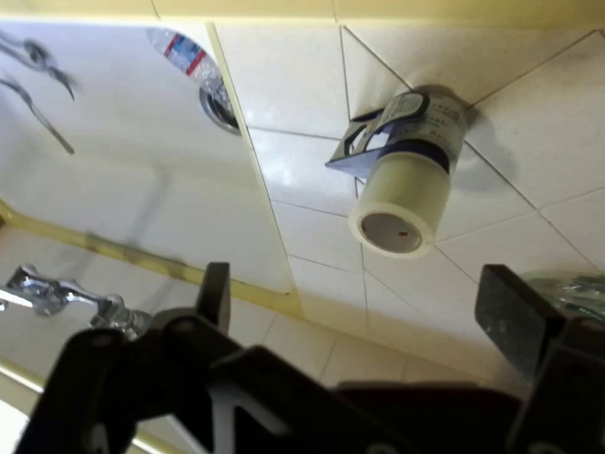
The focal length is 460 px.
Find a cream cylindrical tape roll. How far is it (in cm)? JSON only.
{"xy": [406, 193], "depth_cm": 29.7}
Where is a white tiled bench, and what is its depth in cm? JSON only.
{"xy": [602, 113], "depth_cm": 29.4}
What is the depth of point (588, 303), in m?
0.403
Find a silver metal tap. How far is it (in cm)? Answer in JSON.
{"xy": [45, 301], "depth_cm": 83.1}
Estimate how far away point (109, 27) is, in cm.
69.9
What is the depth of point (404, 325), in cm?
62.4
